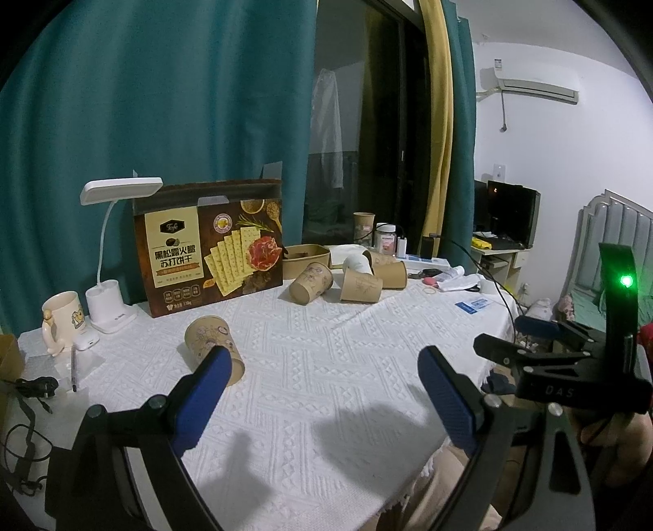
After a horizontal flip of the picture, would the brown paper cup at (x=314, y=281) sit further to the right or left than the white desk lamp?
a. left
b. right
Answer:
a. left
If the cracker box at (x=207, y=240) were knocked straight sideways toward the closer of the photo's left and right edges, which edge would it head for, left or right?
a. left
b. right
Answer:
a. left
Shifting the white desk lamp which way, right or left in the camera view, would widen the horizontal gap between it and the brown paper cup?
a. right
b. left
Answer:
b. left
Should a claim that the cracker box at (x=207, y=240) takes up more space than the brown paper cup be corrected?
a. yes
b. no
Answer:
b. no
